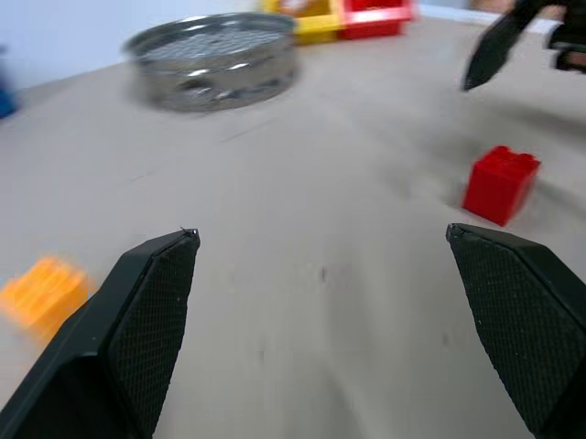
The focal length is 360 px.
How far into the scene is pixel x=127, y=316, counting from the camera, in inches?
approx. 2.4in
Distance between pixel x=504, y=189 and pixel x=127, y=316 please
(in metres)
approx. 0.228m
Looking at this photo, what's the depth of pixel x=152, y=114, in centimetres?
approx. 45.1cm
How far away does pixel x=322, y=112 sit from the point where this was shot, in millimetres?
approx. 408mm
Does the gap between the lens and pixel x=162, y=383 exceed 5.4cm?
yes
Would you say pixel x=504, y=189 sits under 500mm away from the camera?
yes
